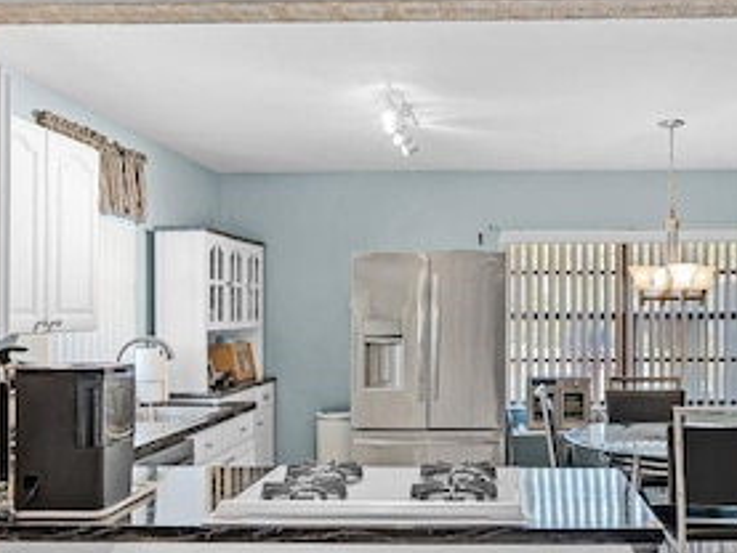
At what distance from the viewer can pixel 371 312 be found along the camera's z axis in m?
6.76

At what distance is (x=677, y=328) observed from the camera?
847cm

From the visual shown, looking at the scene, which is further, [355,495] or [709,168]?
[709,168]

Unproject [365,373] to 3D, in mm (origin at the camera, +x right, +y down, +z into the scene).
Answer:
(-9, 569, 6780)

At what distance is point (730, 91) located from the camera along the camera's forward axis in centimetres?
550

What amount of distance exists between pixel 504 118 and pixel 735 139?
1.62 m

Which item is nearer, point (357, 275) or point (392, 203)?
point (357, 275)

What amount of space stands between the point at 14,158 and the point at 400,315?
3379 mm

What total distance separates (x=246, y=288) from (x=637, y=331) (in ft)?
9.52

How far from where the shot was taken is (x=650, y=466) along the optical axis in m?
5.83

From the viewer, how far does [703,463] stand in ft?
16.2

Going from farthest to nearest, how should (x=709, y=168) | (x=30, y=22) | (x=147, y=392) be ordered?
(x=709, y=168)
(x=147, y=392)
(x=30, y=22)

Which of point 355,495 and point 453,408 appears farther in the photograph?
point 453,408

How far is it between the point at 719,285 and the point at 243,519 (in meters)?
6.72

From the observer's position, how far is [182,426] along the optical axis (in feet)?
17.3

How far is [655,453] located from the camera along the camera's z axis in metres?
5.38

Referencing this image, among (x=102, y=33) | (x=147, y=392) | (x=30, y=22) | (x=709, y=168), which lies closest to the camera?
(x=30, y=22)

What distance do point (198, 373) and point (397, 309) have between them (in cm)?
125

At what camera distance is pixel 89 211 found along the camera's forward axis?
427cm

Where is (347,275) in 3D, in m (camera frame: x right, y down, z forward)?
(-0.15, -0.01, 8.53)

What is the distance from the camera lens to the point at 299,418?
860cm

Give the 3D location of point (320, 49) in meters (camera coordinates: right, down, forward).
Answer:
(-0.18, -0.91, 4.77)

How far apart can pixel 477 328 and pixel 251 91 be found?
1954 millimetres
